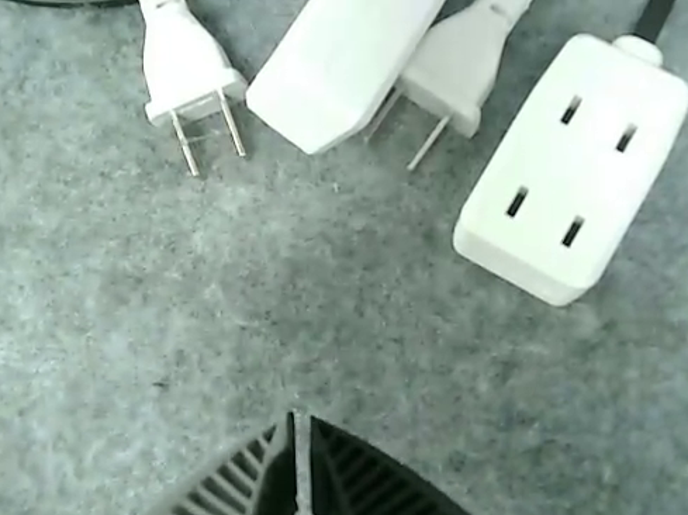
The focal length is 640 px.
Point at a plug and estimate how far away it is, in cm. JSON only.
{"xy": [192, 76], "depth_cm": 11.9}
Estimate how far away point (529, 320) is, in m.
0.12
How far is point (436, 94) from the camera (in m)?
0.12
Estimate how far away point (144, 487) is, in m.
0.13
